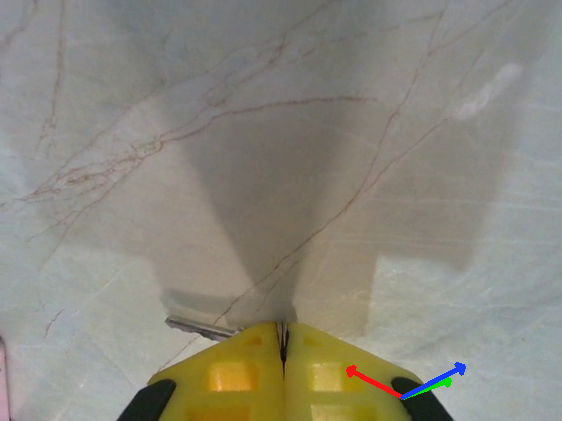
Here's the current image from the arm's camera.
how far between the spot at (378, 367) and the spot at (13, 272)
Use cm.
10.7 cm
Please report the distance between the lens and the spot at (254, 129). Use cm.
7.0 cm
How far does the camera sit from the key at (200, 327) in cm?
10.2 cm
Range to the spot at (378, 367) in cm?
6.7 cm
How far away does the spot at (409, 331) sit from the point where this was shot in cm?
9.0 cm
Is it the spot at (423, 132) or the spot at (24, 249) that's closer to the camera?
the spot at (423, 132)
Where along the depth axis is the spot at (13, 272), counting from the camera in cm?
10.4 cm
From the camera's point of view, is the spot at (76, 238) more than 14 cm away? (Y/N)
N
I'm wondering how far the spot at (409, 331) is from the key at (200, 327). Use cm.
5.9 cm
